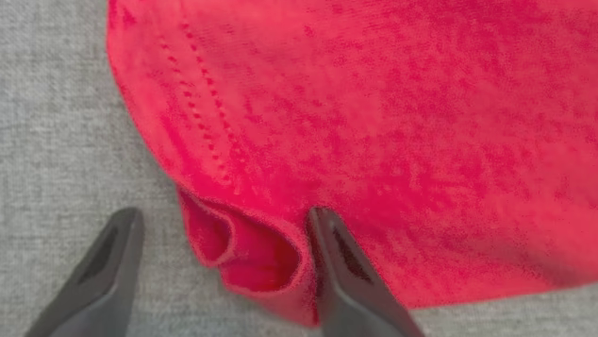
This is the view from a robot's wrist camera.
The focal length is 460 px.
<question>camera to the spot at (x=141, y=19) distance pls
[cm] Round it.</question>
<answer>9 cm</answer>
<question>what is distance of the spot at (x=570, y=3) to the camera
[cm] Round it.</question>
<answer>10 cm</answer>
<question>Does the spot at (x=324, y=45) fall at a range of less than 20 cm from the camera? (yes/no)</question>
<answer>yes</answer>
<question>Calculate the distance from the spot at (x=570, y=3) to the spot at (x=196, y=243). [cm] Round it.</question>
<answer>9 cm</answer>
